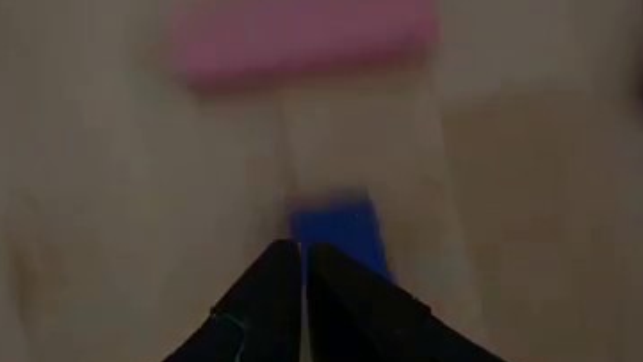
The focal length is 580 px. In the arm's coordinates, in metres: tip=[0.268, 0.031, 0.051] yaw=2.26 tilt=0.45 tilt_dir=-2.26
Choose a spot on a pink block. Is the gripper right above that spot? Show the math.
Pink block: pixel (301, 25)
Where the gripper would land: (304, 246)
Gap right in the picture ≈ 0.000 m
Gap up in the picture ≈ 0.065 m
Picture right, in the arm's axes = (cos(yaw), sin(yaw)) = (cos(2.26), sin(2.26)) = (-0.636, 0.772)
Picture up, in the arm's axes = (-sin(yaw), cos(yaw)) = (-0.772, -0.636)
Move = gap right · picture right + gap up · picture up = 0.000 · (-0.636, 0.772) + 0.065 · (-0.772, -0.636) = (-0.050, -0.041) m
New position = tip + move = (0.268, 0.031) + (-0.050, -0.041) = (0.218, -0.010) m
Length of the move = √((-0.050)² + (-0.041)²) = 0.065 m
Lined up (within 0.02 m)? 0.065 ≥ 0.02, so no
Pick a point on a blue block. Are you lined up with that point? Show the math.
Blue block: pixel (342, 230)
Where the gripper would land: (304, 246)
Gap right in the picture ≈ 0.011 m
Gap up in the picture ≈ 0.005 m
Picture right, in the arm's axes = (cos(yaw), sin(yaw)) = (cos(2.26), sin(2.26)) = (-0.636, 0.772)
Picture up, in the arm's axes = (-sin(yaw), cos(yaw)) = (-0.772, -0.636)
Move = gap right · picture right + gap up · picture up = 0.011 · (-0.636, 0.772) + 0.005 · (-0.772, -0.636) = (-0.011, 0.005) m
New position = tip + move = (0.268, 0.031) + (-0.011, 0.005) = (0.257, 0.036) m
Length of the move = √((-0.011)² + 0.005²) = 0.012 m
Lined up (within 0.02 m)? 0.012 < 0.02, so yes
